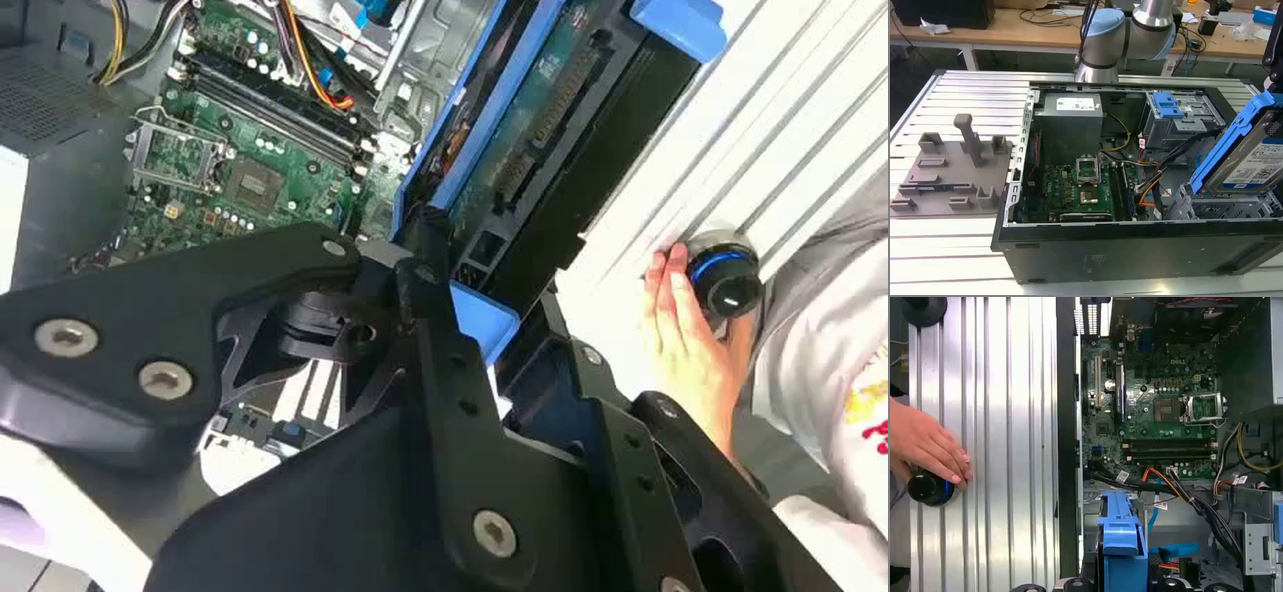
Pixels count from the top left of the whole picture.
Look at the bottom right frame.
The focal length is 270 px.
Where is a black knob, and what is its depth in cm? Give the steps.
Location: (928, 489)
Opposite edges: (923, 503), (936, 477)
Apparent size = √((936 − 923)² + (503 − 477)²) = 29 px
True size ≈ 4.7 cm
Distance = focal length × true size / apparent size = 270 × 4.7 / 29 = 43.8 cm
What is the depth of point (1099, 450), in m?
0.453
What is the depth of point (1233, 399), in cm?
41.9
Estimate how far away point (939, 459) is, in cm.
42.1
